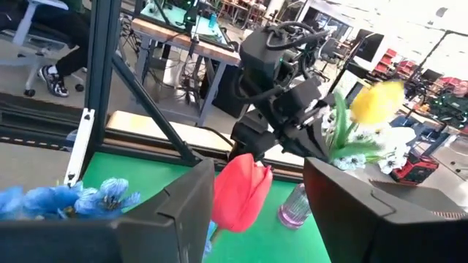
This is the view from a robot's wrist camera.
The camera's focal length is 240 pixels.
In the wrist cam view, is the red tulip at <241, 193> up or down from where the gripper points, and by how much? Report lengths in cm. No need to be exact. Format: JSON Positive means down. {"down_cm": 3}
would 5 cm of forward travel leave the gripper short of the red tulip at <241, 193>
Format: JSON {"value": false}
